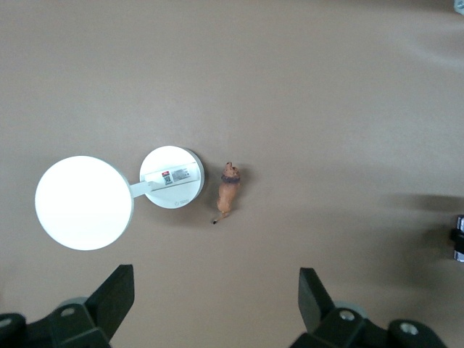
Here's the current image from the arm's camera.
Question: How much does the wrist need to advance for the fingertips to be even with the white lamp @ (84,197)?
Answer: about 18 centimeters

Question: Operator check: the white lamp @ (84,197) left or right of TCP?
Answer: left

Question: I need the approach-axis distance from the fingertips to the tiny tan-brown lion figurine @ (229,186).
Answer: about 33 centimeters

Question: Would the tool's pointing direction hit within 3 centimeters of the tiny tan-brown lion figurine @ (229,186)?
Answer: yes

